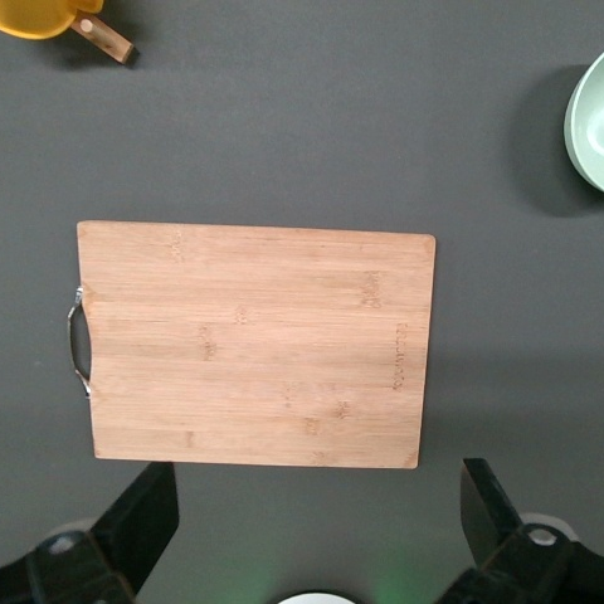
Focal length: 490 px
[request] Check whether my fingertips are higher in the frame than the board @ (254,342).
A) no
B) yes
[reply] A)
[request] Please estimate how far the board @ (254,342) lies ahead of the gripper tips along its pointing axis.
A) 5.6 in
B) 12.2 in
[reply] B)
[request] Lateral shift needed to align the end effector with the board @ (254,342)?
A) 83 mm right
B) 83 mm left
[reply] B)
